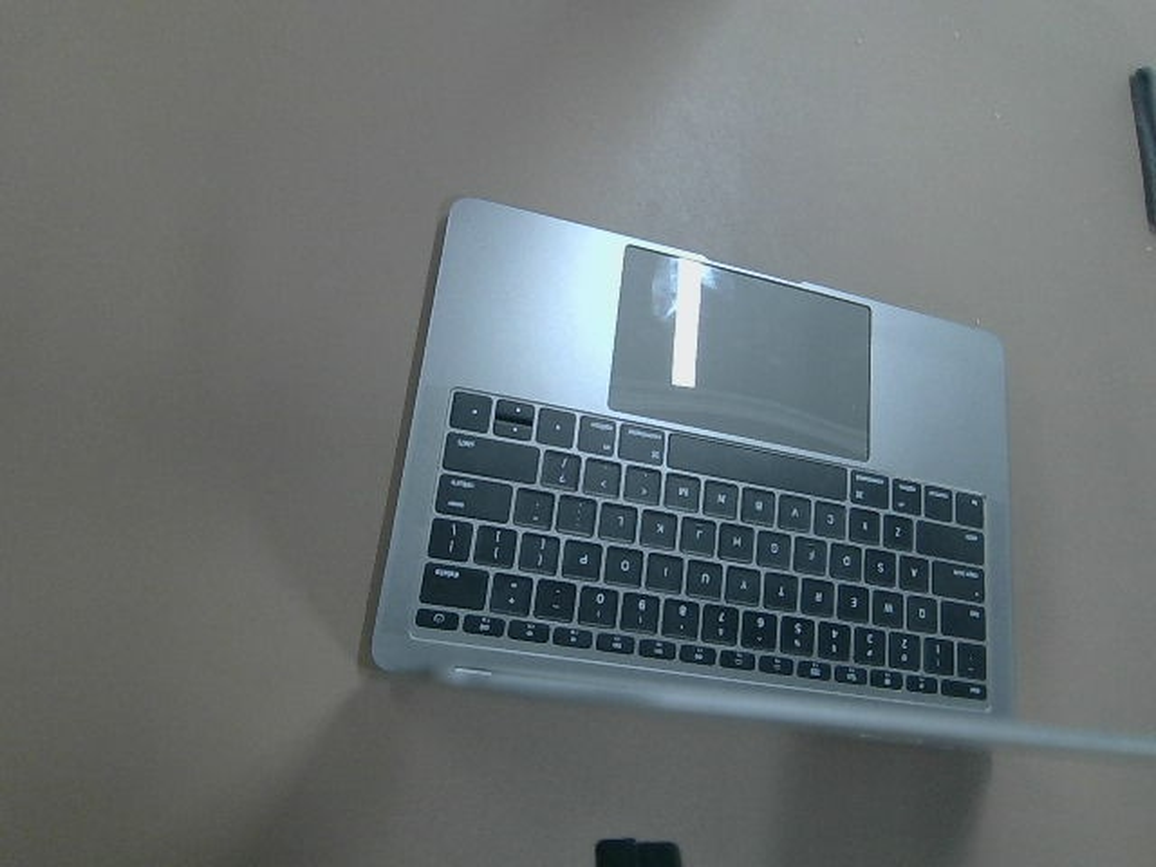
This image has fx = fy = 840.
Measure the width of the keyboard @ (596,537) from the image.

About 10 centimeters

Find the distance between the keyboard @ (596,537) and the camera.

About 36 centimeters

